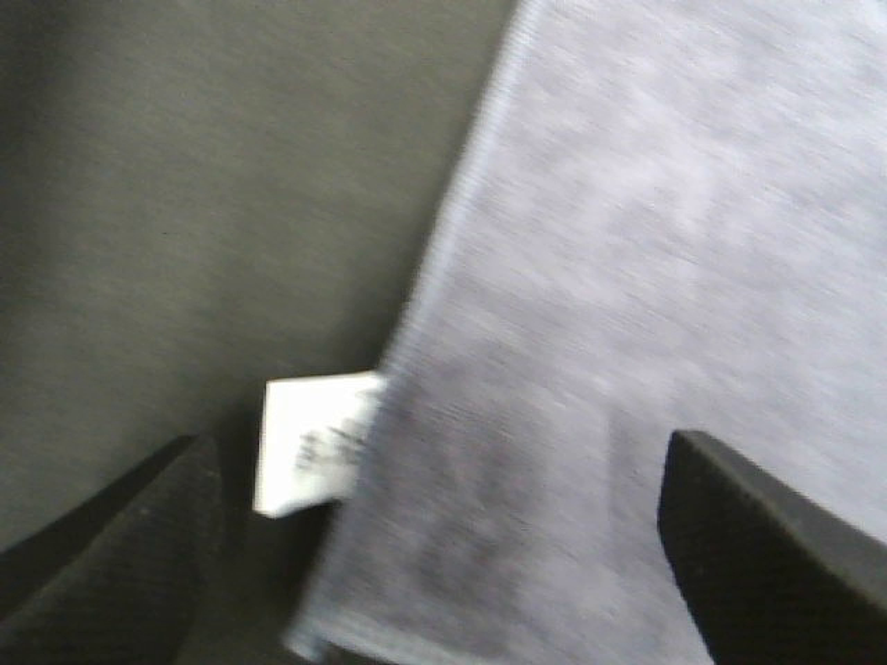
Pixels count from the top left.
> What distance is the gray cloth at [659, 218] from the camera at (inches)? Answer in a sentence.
The gray cloth at [659, 218] sits about 7.4 inches away.
